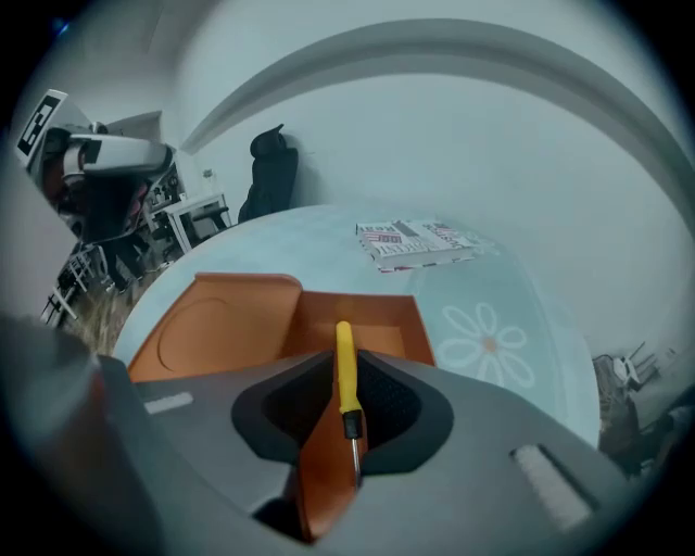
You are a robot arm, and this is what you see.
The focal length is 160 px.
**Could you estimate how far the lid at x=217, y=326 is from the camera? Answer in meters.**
0.130 m

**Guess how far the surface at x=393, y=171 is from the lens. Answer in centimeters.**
63.4 cm

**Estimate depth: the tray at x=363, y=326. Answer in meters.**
0.206 m

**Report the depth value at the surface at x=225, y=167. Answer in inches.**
47.0 in

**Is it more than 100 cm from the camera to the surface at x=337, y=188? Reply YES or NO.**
NO

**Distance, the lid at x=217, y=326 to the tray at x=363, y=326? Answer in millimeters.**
165 mm

